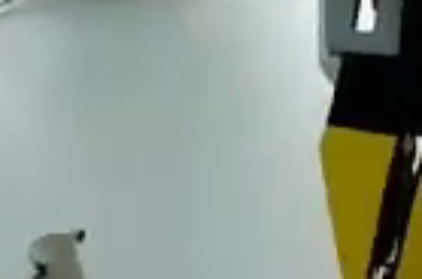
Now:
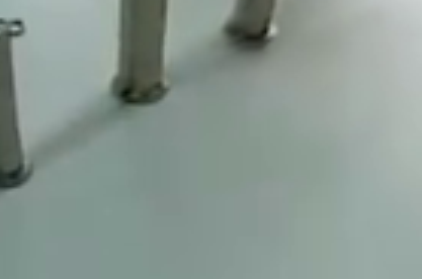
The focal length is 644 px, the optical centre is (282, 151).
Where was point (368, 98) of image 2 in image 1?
out of view
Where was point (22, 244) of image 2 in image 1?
out of view
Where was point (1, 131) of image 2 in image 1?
out of view
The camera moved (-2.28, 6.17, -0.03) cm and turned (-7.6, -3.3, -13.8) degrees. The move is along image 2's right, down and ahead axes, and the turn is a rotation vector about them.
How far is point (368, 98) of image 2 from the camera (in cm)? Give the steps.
Same point in image 1: out of view, so can't triangulate
Depth ≈ 31.0 cm
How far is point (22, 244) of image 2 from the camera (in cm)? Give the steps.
Same point in image 1: out of view, so can't triangulate
Depth ≈ 20.5 cm
